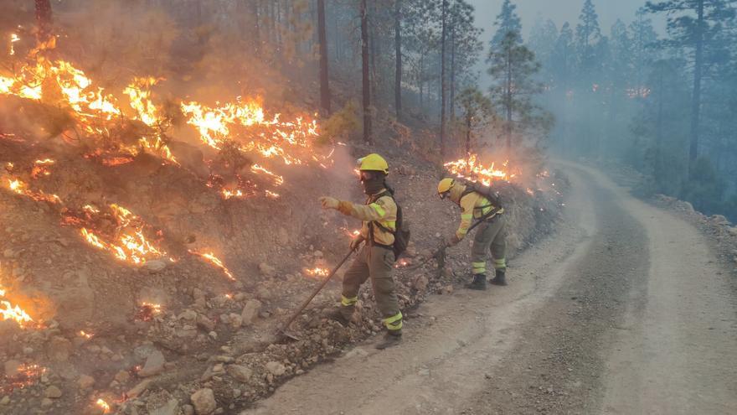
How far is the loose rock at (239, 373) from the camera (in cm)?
509.0
